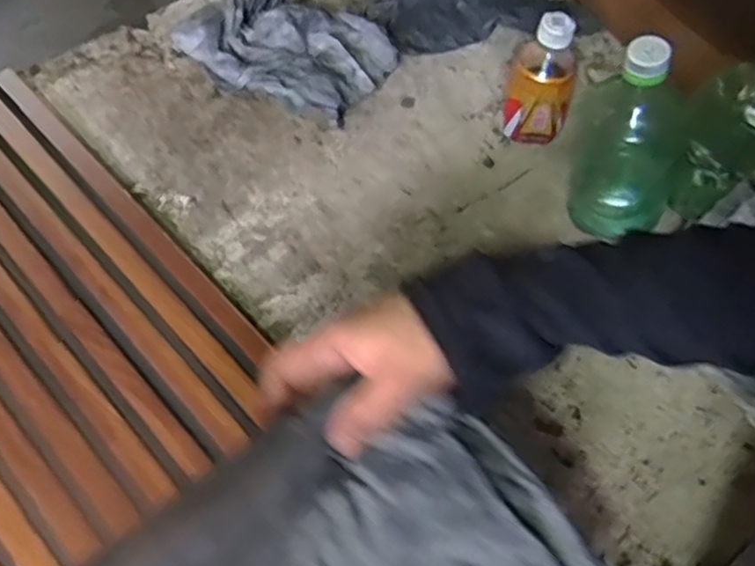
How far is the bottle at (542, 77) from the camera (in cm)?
66.2
